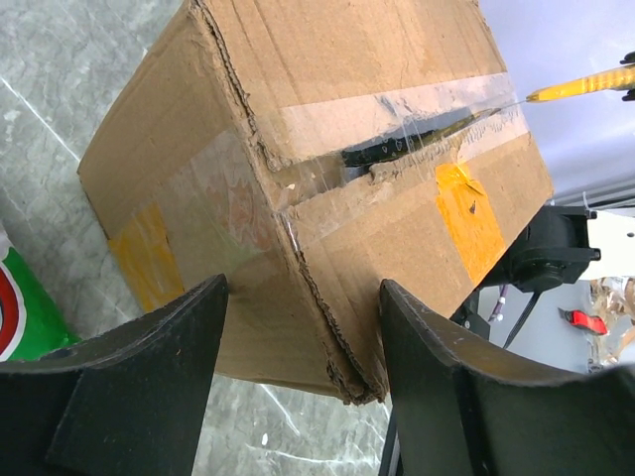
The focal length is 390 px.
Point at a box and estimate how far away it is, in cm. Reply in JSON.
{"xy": [212, 171], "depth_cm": 13.5}
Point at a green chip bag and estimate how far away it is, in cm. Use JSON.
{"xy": [34, 329], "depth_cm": 17.0}
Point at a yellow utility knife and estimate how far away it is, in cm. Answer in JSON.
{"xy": [578, 88], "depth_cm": 21.1}
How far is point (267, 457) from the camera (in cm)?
29.2
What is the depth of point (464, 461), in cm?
6.7
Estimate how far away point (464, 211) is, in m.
0.199
